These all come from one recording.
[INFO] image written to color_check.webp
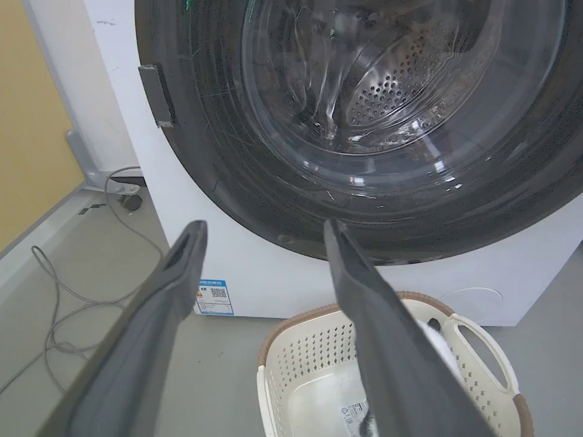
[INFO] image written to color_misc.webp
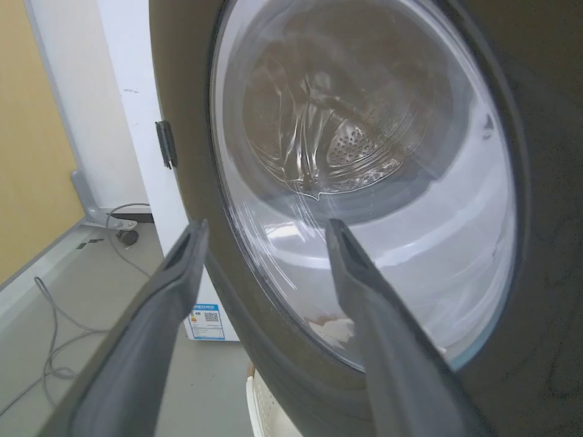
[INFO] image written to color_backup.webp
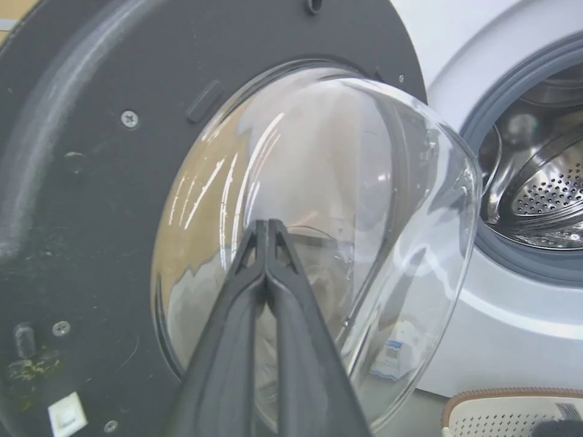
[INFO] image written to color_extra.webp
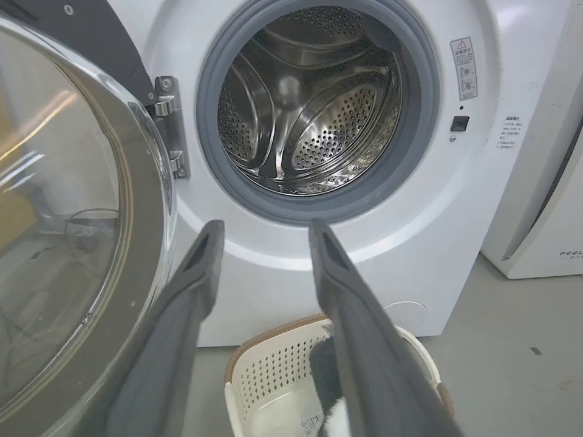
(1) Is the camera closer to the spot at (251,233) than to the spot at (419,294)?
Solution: Yep.
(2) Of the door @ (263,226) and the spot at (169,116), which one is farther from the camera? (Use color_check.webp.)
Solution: The door @ (263,226).
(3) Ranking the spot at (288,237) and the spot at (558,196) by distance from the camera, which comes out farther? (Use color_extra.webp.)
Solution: The spot at (558,196).
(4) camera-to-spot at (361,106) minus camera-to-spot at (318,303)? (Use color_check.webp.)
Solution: -6.4 in.
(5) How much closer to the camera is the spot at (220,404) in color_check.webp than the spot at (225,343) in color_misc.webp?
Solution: 6.6 in.
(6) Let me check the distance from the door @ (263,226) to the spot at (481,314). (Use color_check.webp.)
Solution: 16.8 in.
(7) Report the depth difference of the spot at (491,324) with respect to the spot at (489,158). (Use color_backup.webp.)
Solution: -9.4 in.
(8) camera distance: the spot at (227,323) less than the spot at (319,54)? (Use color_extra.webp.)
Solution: Yep.
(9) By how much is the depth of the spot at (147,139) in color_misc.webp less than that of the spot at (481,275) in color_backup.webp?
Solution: 3.5 in.
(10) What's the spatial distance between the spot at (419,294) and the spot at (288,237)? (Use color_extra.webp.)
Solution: 11.3 in.
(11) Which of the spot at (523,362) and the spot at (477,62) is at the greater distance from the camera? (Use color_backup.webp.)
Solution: The spot at (523,362).
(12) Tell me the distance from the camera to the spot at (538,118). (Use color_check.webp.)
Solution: 12.3 in.
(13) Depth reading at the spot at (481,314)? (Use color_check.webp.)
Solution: 21.1 in.
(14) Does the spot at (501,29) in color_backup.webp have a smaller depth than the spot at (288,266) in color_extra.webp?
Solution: Yep.
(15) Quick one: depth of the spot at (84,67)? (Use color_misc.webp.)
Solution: 32.0 in.
